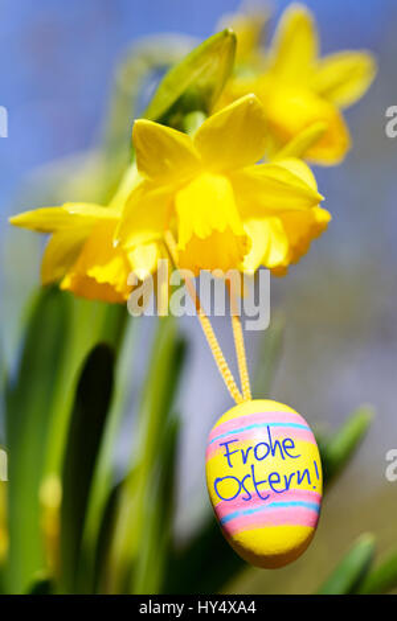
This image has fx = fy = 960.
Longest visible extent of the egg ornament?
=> 0.040 metres
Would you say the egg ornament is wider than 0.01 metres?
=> Yes
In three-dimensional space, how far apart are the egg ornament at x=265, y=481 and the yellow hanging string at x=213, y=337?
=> 0.042 metres
